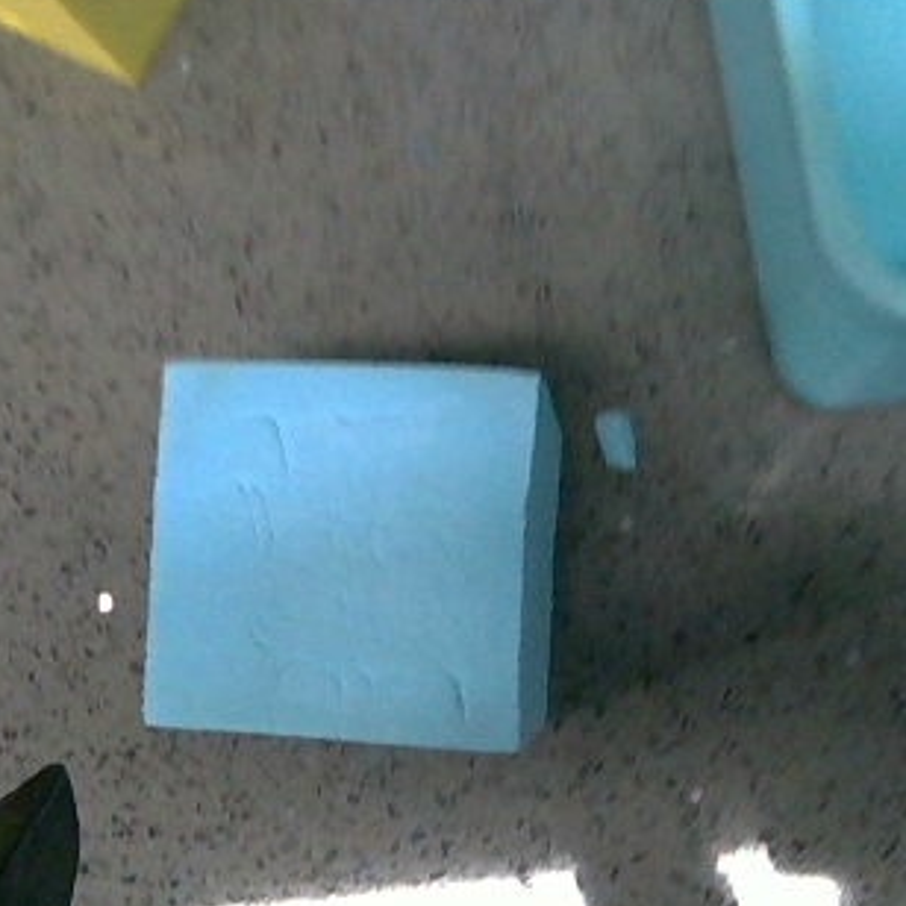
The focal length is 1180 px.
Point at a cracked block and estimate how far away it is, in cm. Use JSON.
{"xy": [354, 513], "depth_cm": 18.2}
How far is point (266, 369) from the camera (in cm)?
18.6
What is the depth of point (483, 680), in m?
0.18
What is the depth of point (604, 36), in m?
0.24
